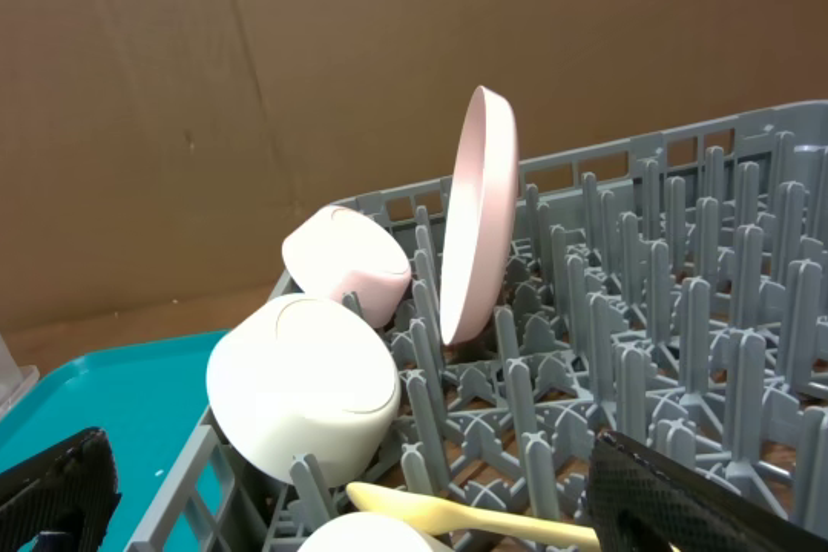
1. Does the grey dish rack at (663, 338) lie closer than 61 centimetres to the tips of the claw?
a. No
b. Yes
b
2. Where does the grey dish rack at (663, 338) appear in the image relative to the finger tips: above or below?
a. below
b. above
b
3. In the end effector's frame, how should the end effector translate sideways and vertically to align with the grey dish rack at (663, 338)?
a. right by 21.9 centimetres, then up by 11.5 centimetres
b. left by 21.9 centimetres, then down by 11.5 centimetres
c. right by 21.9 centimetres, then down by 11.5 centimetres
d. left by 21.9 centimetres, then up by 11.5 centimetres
c
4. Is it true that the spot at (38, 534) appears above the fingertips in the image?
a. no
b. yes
a
